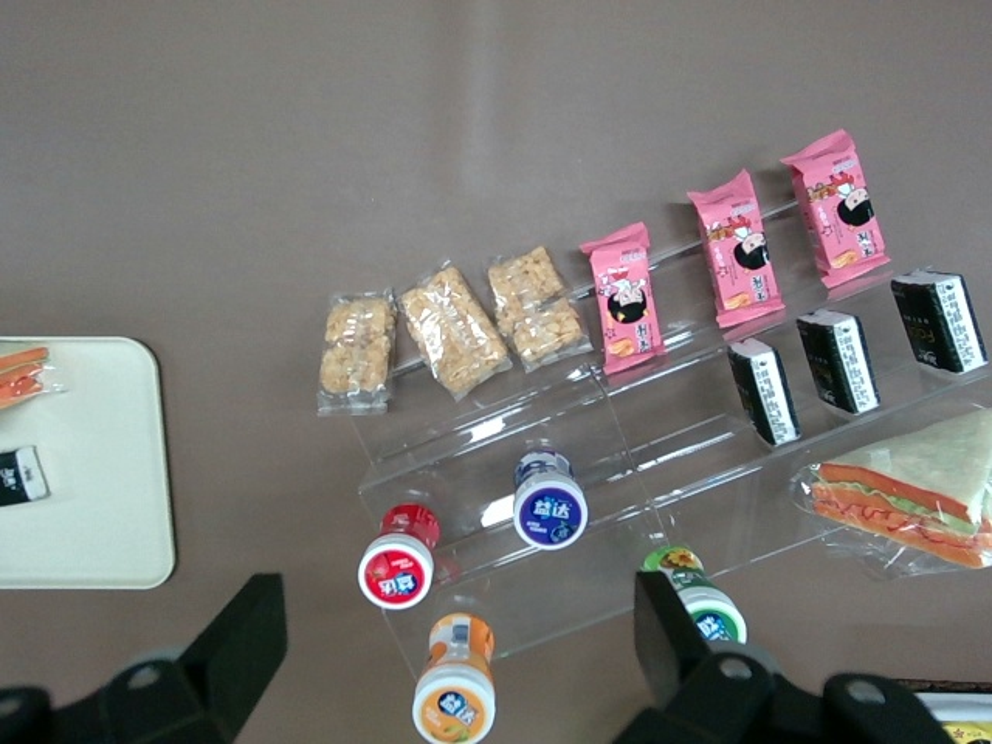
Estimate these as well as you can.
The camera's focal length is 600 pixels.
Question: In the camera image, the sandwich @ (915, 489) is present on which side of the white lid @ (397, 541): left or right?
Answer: Right.

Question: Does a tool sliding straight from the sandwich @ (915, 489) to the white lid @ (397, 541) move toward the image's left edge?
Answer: Yes.

